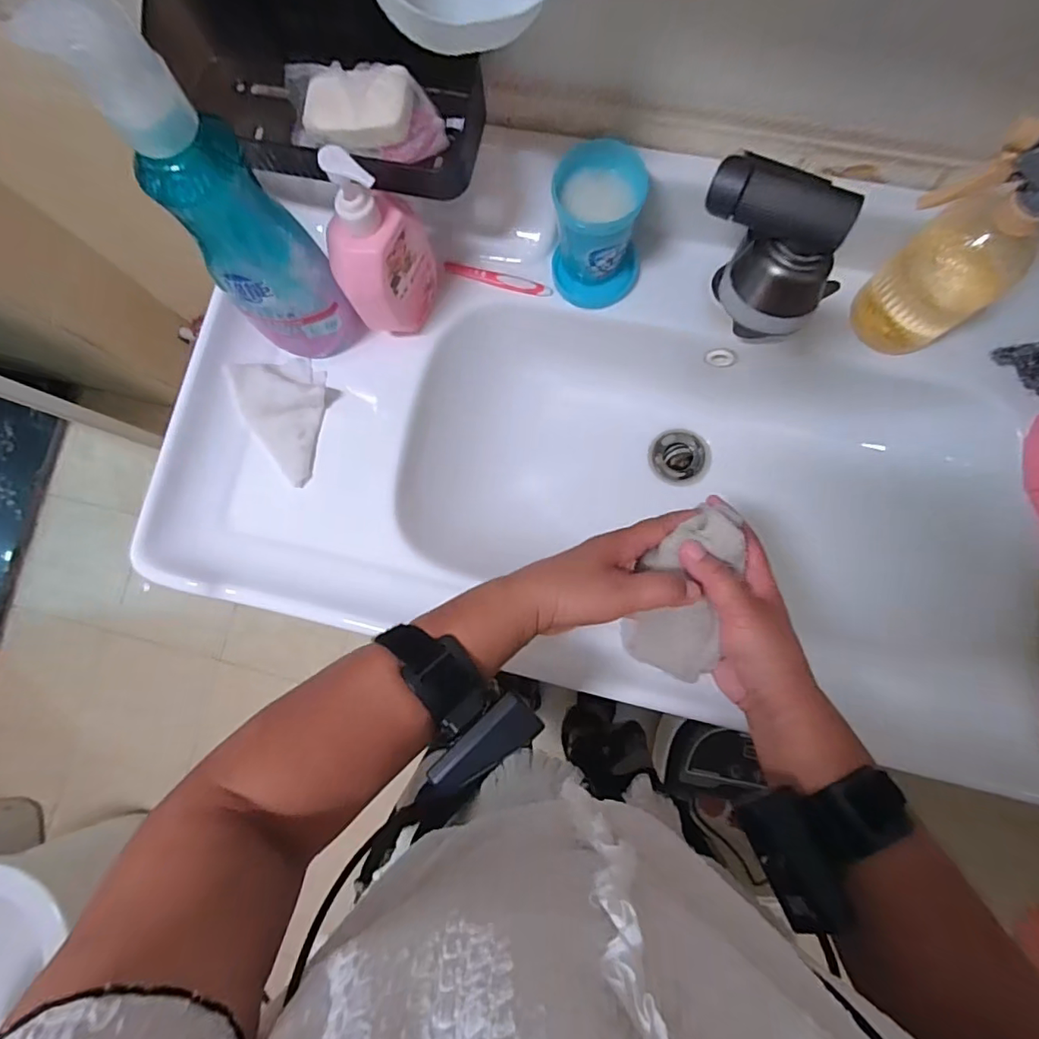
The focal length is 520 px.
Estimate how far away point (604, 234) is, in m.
0.44
